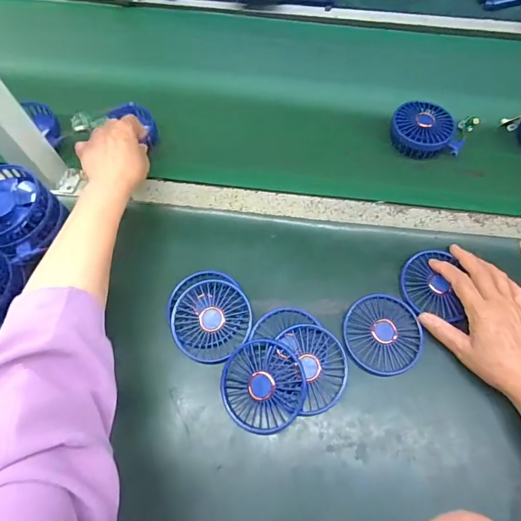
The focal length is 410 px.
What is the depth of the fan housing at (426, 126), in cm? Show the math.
Endpoints: (391, 140), (463, 140)
True span: about 10.7 cm
Apparent span = 463 - 391 = 72 px
Distance from the camera = focal length * true span / apparent span = 410 * 10.7 / 72 = 60.9 cm
